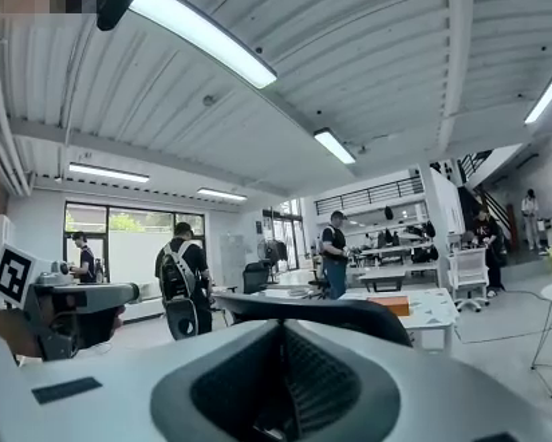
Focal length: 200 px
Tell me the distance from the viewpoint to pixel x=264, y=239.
~5.85 metres
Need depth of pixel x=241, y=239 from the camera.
~5.75 metres
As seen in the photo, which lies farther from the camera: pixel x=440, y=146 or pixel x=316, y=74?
pixel x=440, y=146
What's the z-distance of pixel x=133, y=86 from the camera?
~1.54 metres
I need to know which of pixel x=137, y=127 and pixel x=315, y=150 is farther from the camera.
pixel x=315, y=150
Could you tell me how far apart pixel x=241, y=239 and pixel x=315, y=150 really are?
~3.38 metres
